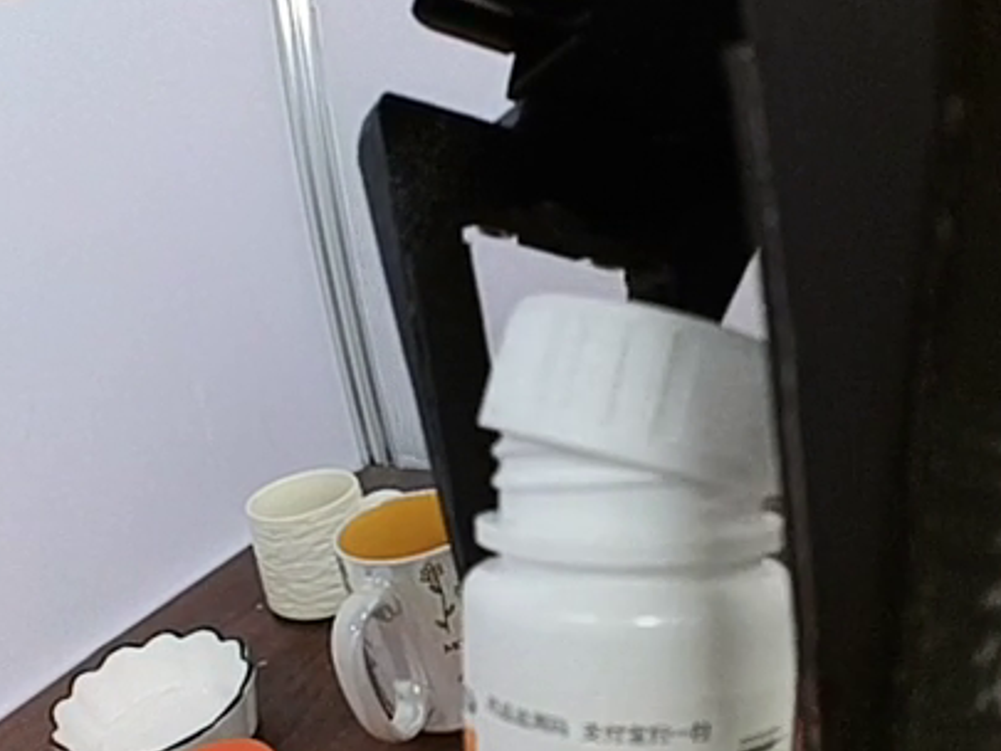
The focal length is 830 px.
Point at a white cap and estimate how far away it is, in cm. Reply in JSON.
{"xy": [619, 381], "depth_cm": 6.6}
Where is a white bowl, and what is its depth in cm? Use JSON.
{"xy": [174, 695], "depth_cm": 47.1}
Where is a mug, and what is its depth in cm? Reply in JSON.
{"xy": [399, 623], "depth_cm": 40.8}
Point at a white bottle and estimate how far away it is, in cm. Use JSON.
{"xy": [629, 653], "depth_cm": 6.3}
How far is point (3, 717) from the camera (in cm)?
46.4
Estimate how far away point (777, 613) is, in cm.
6.8
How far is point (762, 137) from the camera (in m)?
0.04
